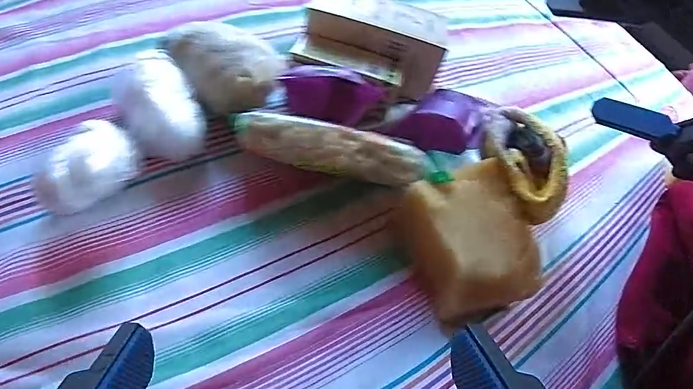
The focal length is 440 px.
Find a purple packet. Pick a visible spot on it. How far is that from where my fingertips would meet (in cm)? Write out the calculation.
Where the fingertips would meet: at (300, 320), depth ~ 13.1 cm
Purple packet: at (334, 94), depth ~ 23.0 cm
Forward = object depth - fingertip depth = 23.0 - 13.1 = 9.9 cm
Right of the fingertips ~ 1.8 cm
Down from the fingertips ~ -9.4 cm
Straight-line distance = sqrt(forward**2 + right**2 + down**2) = sqrt(9.9**2 + 1.8**2 + (-9.4)**2) = 13.8 cm
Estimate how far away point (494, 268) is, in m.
0.18
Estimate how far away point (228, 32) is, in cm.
24.8
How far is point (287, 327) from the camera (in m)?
0.19
